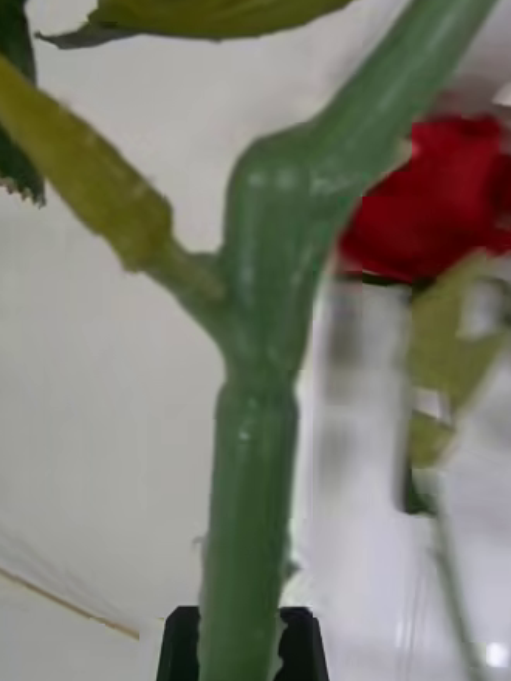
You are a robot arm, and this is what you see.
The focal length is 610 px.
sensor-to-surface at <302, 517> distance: 0.309 meters
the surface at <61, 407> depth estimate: 0.336 meters
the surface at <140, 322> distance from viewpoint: 0.325 meters
